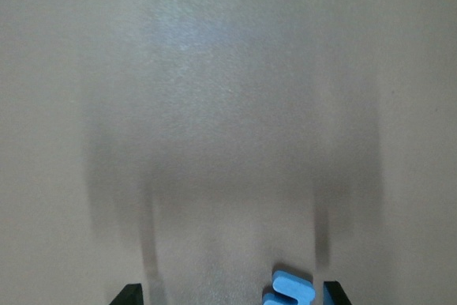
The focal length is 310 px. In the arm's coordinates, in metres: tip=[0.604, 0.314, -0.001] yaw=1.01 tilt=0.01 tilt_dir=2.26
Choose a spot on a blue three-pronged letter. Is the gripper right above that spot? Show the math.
Blue three-pronged letter: at (284, 303)
Where the gripper would land: (234, 283)
Error right in the image ≈ 0.027 m
Error up in the image ≈ -0.009 m
Image right, in the arm's axes = (cos(yaw), sin(yaw)) = (cos(1.01), sin(1.01)) = (0.532, 0.847)
Image up, in the arm's axes = (-sin(yaw), cos(yaw)) = (-0.847, 0.532)
Move = error right × image right + error up × image up = 0.027 × (0.532, 0.847) + (-0.009) × (-0.847, 0.532) = (0.022, 0.018) m
Target = tip + move = (0.604, 0.314) + (0.022, 0.018) = (0.626, 0.332) m
Distance to move = √(0.022² + 0.018²) = 0.028 m
Lined up (within 0.02 m)? 0.028 ≥ 0.02, so no
